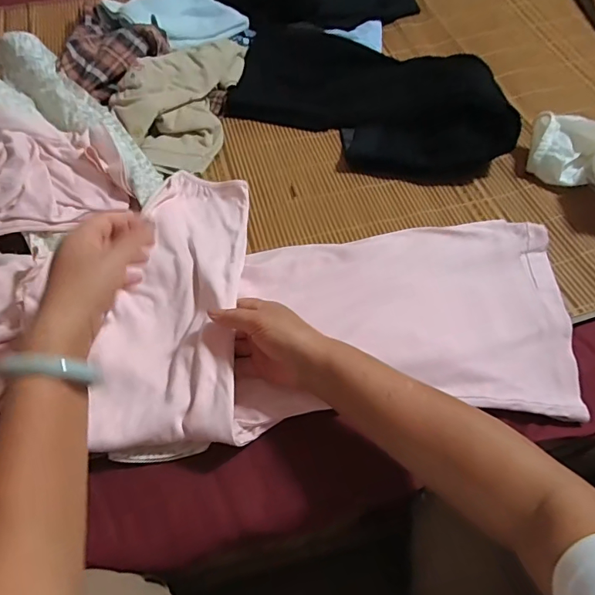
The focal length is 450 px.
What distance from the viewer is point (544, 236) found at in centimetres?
58.2

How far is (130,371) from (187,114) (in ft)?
1.42

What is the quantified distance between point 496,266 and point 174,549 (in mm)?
490

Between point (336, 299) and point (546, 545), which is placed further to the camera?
point (336, 299)

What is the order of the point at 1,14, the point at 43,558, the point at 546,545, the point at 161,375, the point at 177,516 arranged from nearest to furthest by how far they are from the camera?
1. the point at 43,558
2. the point at 546,545
3. the point at 177,516
4. the point at 161,375
5. the point at 1,14

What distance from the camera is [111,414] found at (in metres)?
0.45

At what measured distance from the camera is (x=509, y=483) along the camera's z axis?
33.3 cm

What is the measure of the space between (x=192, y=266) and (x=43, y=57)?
468 millimetres

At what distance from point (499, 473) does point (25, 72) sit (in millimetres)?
840

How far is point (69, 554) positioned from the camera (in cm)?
30.2

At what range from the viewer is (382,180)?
68.0cm

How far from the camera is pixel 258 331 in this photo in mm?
433

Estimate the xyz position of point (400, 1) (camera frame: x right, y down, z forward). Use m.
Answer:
(0.211, -0.599, 0.942)

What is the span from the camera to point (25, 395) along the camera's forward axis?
0.32m

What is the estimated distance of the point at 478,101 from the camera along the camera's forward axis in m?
0.65

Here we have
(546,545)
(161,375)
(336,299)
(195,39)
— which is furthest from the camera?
(195,39)

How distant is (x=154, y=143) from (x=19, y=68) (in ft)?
0.81

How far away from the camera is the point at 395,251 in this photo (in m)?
0.57

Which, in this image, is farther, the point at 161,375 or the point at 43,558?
the point at 161,375

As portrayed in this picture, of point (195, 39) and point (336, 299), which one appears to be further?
point (195, 39)

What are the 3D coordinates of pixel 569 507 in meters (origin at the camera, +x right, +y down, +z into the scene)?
(0.198, 0.153, 0.311)

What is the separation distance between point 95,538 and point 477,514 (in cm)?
34.5

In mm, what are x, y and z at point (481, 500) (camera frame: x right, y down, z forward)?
(148, 163, 344)
